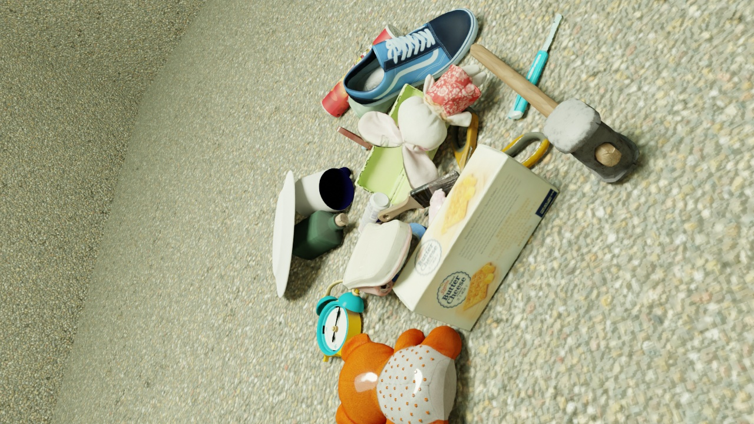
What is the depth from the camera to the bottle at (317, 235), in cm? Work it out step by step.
Edges: (293, 235), (343, 235)
Real size parallel to the image plane ≈ 9.0 cm
Size in the image = 343 - 293 = 50 px
Focal length ≈ 540 px
Depth = focal length · real size / size in the image = 540 · 9.0 / 50 = 97.2 cm
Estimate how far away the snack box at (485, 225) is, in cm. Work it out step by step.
Edges: (522, 164), (424, 316)
Real size parallel to the image plane ≈ 21.6 cm
Size in the image = √((522 - 424)² + (316 - 164)²) = 181 px
Depth = focal length · real size / size in the image = 540 · 21.6 / 181 = 64.4 cm
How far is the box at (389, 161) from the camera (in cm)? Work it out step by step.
Edges: (421, 91), (370, 192)
Real size parallel to the image plane ≈ 18.3 cm
Size in the image = √((421 - 370)² + (192 - 91)²) = 113 px
Depth = focal length · real size / size in the image = 540 · 18.3 / 113 = 87.5 cm
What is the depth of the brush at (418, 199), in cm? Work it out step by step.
Edges: (378, 214), (458, 176)
Real size parallel to the image plane ≈ 12.8 cm
Size in the image = √((458 - 378)² + (214 - 176)²) = 89 px
Depth = focal length · real size / size in the image = 540 · 12.8 / 89 = 77.7 cm
